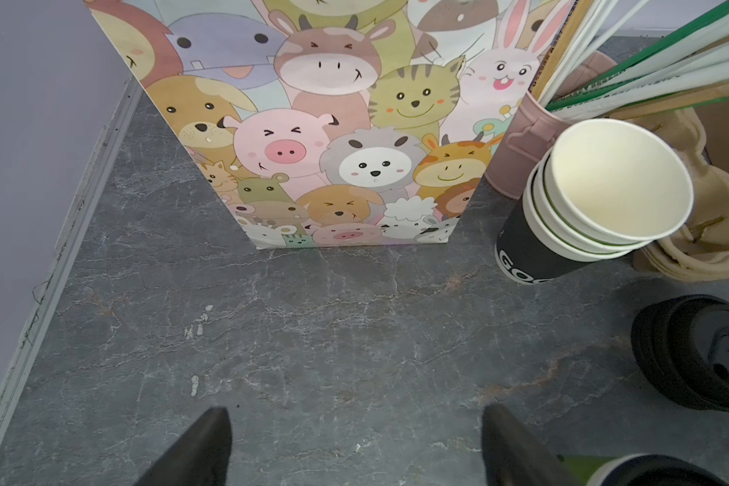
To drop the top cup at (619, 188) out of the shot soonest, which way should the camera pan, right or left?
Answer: left
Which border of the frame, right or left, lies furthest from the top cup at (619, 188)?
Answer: left
